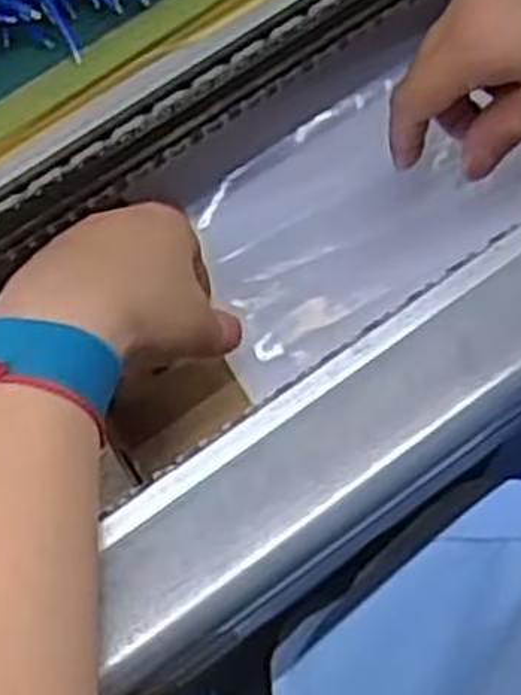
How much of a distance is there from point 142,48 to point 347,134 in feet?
0.50

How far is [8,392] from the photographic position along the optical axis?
31.0 centimetres

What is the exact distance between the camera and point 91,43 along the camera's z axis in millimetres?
412

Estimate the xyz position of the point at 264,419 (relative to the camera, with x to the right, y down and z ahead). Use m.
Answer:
(0.001, 0.024, 0.359)

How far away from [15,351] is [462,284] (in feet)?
0.51

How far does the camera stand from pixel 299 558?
1.124 feet

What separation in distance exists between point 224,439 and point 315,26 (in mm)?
191

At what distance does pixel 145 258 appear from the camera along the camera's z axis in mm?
375

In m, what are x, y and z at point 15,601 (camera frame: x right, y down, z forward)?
(-0.064, 0.066, 0.278)

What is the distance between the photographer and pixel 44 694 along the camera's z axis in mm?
273

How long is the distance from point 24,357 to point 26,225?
0.389 ft

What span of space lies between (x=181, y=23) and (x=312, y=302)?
0.464ft

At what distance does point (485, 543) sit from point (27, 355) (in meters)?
0.20

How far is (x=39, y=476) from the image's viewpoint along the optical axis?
29.4 cm

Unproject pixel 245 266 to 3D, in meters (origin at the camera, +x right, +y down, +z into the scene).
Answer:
(-0.007, -0.037, 0.501)

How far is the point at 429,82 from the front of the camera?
443mm

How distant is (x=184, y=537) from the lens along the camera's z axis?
335 millimetres

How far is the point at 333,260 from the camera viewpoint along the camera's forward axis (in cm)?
51.0
